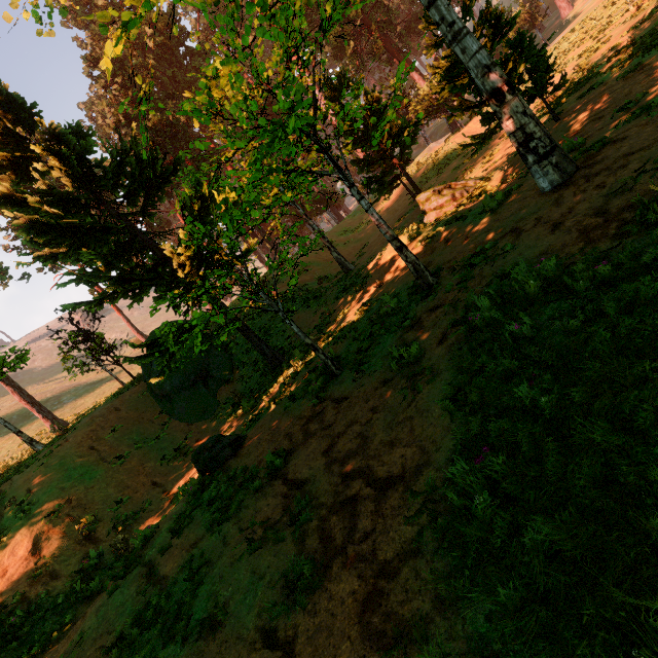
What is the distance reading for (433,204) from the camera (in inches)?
584

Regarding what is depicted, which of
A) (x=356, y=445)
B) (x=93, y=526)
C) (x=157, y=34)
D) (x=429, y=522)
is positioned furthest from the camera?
(x=157, y=34)

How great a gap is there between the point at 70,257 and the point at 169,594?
40.3 ft

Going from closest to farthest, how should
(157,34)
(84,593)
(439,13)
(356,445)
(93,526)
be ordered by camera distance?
(356,445), (439,13), (84,593), (93,526), (157,34)

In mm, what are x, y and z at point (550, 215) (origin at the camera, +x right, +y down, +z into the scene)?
(4525, -2320, 6719)

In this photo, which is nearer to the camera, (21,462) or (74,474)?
(74,474)

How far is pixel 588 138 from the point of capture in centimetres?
932

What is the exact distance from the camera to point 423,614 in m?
2.84

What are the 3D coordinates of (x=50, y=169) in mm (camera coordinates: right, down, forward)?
(-8876, -5102, 10500)

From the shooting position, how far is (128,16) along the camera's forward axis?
6.25 meters

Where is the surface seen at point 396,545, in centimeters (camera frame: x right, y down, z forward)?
(74, 238, 362)

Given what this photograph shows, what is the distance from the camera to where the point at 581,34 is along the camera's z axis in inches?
942

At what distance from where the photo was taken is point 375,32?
31.2 meters

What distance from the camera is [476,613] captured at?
8.33 feet

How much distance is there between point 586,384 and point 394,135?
57.1 ft

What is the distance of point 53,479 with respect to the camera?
473 inches

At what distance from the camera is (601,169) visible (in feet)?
21.7

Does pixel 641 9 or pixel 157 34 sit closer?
pixel 641 9

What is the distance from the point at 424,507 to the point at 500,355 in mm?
2288

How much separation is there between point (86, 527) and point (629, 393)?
13919mm

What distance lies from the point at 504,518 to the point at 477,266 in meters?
5.68

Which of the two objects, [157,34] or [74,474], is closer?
[74,474]

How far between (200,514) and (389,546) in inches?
189
